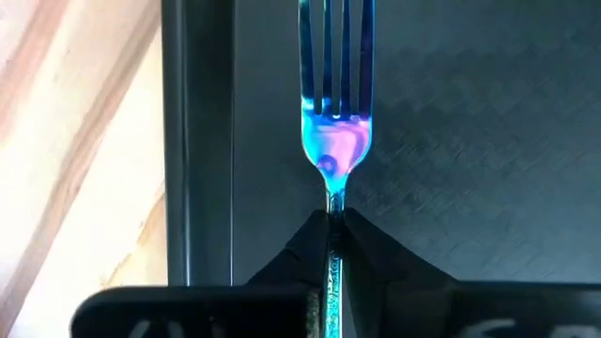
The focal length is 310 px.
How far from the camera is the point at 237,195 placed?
0.476 ft

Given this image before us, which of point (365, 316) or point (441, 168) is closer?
point (365, 316)

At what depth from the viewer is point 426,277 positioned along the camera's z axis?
0.06 meters

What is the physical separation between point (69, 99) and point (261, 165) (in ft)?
0.34

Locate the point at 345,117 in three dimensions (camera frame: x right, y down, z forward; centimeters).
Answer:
(1.3, -1.8, 10.7)

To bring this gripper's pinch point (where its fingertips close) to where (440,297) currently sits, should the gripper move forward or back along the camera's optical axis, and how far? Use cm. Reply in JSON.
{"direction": "back", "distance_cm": 6.8}

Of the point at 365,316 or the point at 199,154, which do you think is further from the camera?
the point at 199,154

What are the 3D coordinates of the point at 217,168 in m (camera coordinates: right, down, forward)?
(-0.041, -0.001, 0.139)

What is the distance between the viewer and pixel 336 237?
9.9 cm

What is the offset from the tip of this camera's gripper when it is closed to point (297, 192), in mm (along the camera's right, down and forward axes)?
(-15, -8, 33)

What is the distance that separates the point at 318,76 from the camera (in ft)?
0.38

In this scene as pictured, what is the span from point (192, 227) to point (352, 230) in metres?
0.08

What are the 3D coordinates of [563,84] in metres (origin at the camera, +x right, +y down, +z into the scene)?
(0.106, -0.035, 0.124)

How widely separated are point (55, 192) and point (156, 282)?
0.07 meters

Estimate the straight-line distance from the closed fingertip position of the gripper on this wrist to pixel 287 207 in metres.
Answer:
0.04

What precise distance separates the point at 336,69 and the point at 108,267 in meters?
0.15

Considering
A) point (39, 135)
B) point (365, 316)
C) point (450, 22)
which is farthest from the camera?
point (39, 135)

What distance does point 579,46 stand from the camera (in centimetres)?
12.2

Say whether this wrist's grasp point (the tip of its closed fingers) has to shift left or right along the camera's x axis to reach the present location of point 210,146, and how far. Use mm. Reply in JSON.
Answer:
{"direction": "left", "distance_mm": 53}

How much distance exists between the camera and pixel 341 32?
0.12m

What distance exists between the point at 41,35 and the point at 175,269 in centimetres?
13.3

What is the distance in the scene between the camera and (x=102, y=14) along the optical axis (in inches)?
5.67

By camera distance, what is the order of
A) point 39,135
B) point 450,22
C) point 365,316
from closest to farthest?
point 365,316 < point 450,22 < point 39,135

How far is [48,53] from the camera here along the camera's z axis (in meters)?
0.15

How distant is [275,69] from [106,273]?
0.454ft

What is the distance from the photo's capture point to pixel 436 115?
0.431ft

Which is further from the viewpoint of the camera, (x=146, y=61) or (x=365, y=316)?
(x=146, y=61)
